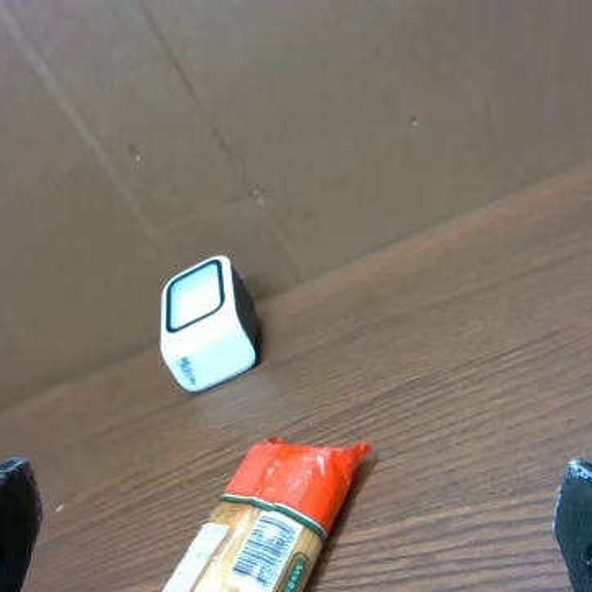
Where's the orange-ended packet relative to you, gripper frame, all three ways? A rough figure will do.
0.02 m left, 0.18 m down, 0.14 m forward.

